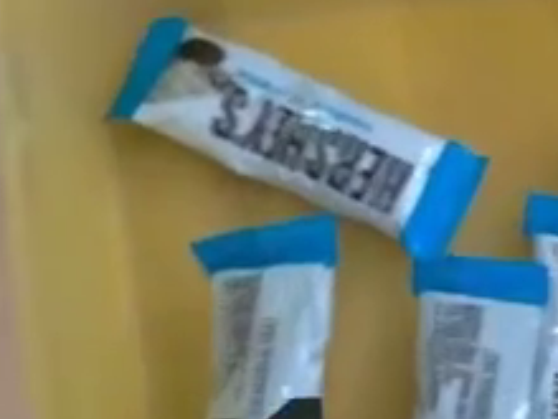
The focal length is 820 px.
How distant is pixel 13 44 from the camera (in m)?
0.16

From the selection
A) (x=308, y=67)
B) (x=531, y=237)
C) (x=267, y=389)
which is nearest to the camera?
(x=267, y=389)

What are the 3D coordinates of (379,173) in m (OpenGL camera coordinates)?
(0.025, 0.008, -0.199)

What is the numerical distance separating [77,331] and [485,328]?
9.2 cm

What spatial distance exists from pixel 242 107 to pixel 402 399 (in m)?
0.08

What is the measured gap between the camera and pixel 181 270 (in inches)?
8.12

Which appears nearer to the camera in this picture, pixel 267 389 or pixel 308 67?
pixel 267 389

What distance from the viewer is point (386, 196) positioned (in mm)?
198

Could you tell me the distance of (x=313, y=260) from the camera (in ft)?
0.60

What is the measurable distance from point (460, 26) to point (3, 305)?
0.450ft

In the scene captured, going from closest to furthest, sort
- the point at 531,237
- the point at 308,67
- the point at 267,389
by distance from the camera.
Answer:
the point at 267,389, the point at 531,237, the point at 308,67

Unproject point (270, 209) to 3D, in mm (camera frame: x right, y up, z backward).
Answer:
(-1, 0, -212)

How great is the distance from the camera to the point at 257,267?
7.32 inches

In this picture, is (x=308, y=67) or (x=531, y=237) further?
(x=308, y=67)

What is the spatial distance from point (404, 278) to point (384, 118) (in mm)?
40

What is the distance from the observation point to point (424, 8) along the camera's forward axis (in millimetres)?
231

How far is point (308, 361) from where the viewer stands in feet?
0.58

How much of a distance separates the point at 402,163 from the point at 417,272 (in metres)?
0.03

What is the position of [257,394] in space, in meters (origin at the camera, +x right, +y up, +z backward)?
(-0.004, -0.039, -0.174)

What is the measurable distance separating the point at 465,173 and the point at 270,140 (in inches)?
1.89

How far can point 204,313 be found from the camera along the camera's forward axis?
0.664ft

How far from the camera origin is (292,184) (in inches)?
8.01
